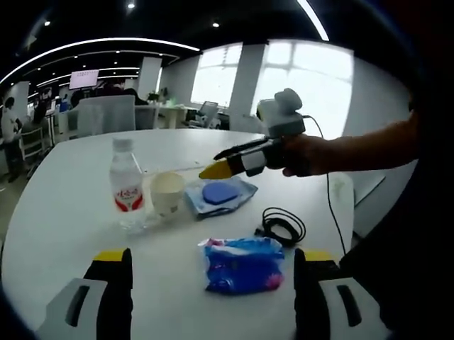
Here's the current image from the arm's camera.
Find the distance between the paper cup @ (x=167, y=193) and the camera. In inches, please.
9.7in
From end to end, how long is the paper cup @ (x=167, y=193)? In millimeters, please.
92mm
